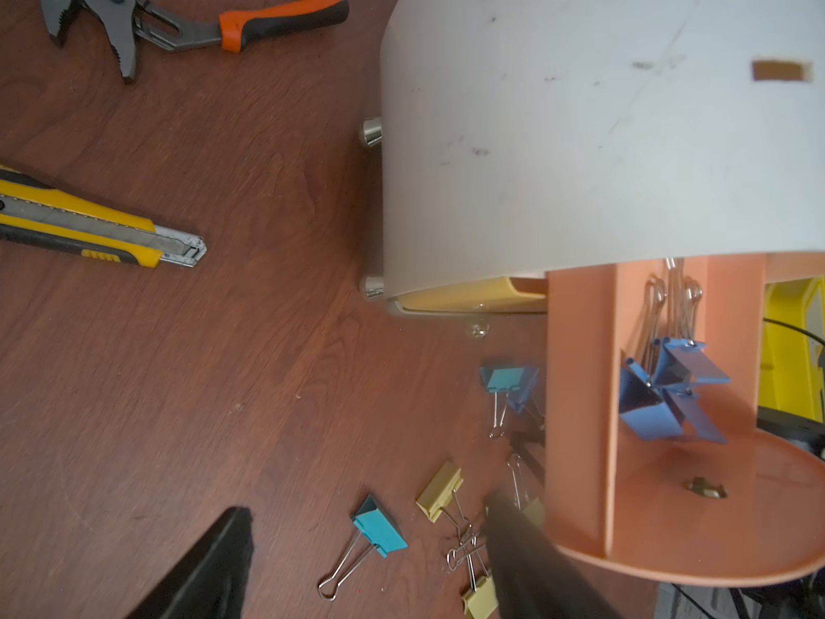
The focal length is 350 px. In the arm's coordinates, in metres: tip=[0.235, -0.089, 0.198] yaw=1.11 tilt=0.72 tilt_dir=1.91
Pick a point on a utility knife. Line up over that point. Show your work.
Utility knife: at (35, 215)
Where the gripper would land: (238, 397)
Gap right in the picture ≈ -0.109 m
Gap up in the picture ≈ 0.107 m
Picture right, in the arm's axes = (cos(yaw), sin(yaw)) = (cos(1.11), sin(1.11)) = (0.445, 0.896)
Picture up, in the arm's axes = (-sin(yaw), cos(yaw)) = (-0.896, 0.445)
Move = gap right * picture right + gap up * picture up = -0.109 * (0.445, 0.896) + 0.107 * (-0.896, 0.445) = (-0.144, -0.050) m
Goal = tip + move = (0.235, -0.089) + (-0.144, -0.050) = (0.091, -0.139) m
Length of the move = sqrt((-0.144)^2 + (-0.050)^2) = 0.152 m
Lined up before the move (within 0.02 m)? 0.152 >= 0.02, so no
